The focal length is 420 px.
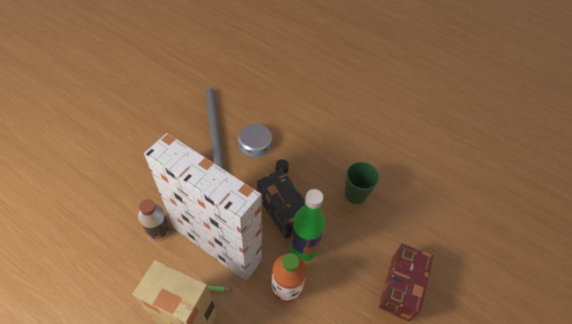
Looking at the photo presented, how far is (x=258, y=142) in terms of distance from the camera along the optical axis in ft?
3.43

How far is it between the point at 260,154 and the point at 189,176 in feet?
1.26

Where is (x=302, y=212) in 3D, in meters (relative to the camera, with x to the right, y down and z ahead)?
(0.031, 0.095, 0.785)

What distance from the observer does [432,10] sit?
143.4cm

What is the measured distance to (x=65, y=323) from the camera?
2.692 feet

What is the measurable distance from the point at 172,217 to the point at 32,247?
31.3cm

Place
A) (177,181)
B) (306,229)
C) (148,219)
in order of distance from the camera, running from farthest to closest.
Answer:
(148,219) → (306,229) → (177,181)

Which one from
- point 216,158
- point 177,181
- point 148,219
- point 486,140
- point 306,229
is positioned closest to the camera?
point 177,181

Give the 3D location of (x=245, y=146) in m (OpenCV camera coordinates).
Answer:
(-0.099, -0.037, 1.037)

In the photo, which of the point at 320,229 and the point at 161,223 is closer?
the point at 320,229

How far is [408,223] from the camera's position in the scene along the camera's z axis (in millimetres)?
977

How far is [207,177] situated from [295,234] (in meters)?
0.24

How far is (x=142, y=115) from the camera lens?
112.0 cm

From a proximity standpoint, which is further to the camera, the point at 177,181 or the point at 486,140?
the point at 486,140

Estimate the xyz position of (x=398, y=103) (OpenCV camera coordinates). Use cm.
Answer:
(31.7, -16.4, 118.6)

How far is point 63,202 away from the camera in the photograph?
3.171 ft

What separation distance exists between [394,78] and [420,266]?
0.61 meters

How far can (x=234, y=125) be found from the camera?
3.660 feet

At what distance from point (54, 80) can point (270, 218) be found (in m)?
0.73

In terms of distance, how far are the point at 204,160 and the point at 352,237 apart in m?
0.42

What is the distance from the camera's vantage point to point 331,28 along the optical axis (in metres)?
1.36

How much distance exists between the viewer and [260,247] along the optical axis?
2.744ft
